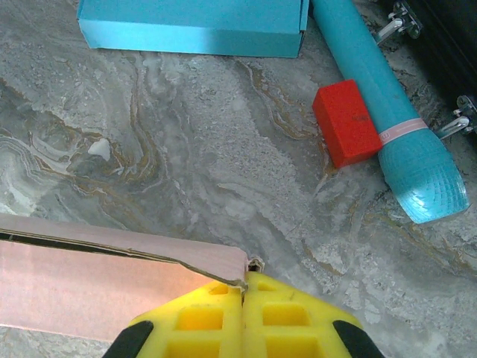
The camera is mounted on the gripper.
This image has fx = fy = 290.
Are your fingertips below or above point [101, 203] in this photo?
In the photo, the fingertips are below point [101, 203].

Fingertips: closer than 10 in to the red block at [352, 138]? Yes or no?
yes

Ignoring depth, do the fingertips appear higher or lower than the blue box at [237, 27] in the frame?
The fingertips are lower in the frame.

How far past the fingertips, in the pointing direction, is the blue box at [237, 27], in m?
Roughly 0.203 m ahead of the tips.

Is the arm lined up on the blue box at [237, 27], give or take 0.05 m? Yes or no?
no

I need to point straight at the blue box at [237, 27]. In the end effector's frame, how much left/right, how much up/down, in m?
Shift 0.002 m left and 0.083 m up.

